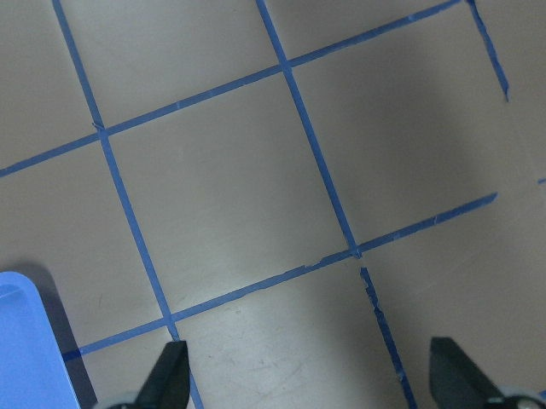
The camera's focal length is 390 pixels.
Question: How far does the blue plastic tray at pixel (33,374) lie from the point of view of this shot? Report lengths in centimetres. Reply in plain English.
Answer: The image puts the blue plastic tray at pixel (33,374) at a depth of 47.1 cm.

